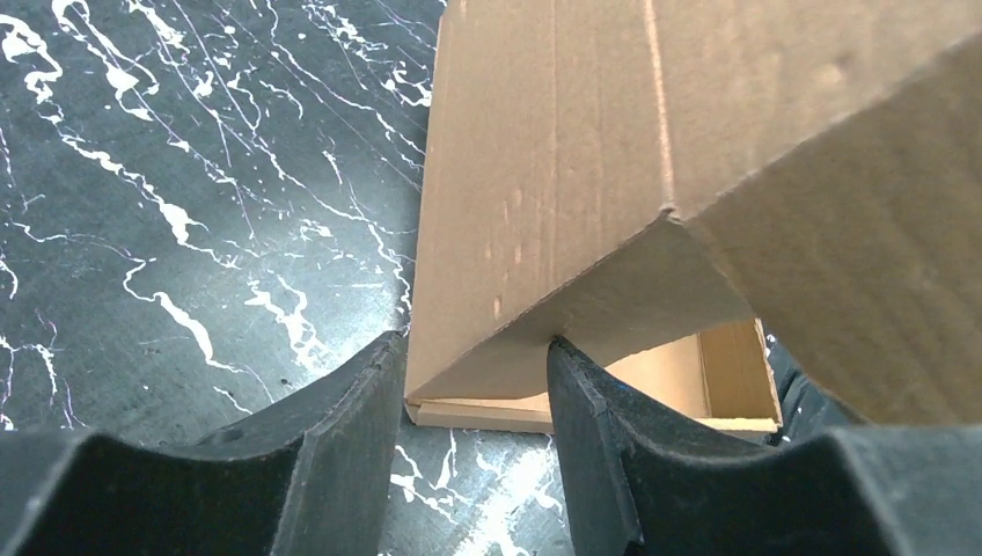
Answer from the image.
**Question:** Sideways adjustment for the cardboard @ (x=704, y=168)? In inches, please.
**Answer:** About 1.6 in right.

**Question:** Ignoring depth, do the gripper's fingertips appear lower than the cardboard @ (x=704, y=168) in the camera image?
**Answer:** Yes.

